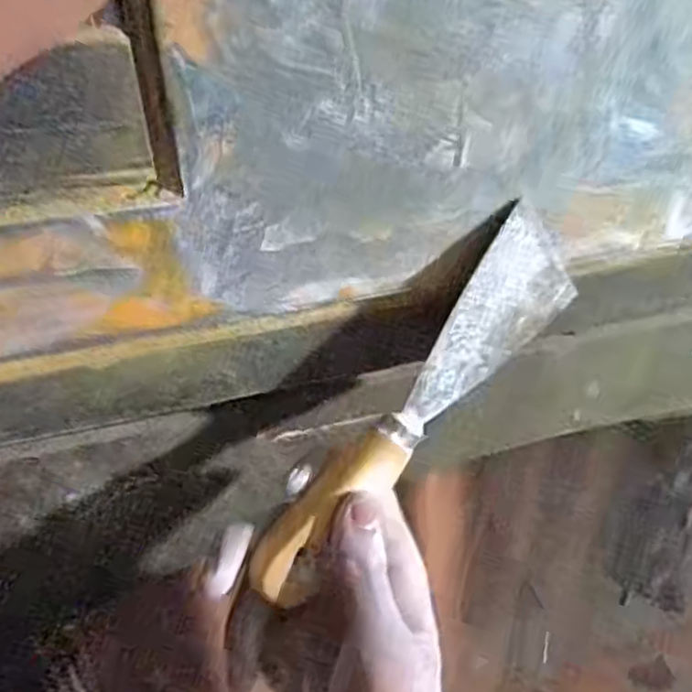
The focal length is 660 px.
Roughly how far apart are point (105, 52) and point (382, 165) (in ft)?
0.294

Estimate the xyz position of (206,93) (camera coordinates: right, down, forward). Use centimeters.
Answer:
(-4.0, -7.3, 19.2)

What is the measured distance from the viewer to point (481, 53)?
0.208m

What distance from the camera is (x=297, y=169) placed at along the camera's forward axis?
0.214 meters

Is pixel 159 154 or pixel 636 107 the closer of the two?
pixel 159 154

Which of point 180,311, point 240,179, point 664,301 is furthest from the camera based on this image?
point 664,301

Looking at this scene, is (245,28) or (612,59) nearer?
(245,28)

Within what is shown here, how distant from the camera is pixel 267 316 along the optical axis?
24.3 centimetres

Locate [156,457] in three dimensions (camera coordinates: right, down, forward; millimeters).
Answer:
(-79, 46, 277)

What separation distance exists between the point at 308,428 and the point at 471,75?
0.159m

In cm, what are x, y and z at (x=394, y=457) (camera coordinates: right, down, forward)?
(1.8, 4.1, 24.3)

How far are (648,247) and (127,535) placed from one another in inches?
10.18

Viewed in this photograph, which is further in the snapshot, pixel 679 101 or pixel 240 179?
pixel 679 101

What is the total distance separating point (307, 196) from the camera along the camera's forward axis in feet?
0.721

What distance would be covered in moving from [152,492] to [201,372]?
2.84 inches

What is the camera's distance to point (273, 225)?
22.2 centimetres

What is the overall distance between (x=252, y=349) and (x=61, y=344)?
0.066 meters

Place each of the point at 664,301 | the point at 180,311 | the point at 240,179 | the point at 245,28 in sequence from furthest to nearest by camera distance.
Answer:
the point at 664,301
the point at 180,311
the point at 240,179
the point at 245,28

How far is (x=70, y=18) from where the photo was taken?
0.483 feet

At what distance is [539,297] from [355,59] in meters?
0.120

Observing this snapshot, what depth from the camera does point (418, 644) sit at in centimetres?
23.0

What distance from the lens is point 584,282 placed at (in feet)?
0.918

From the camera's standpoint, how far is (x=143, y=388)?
24.9cm
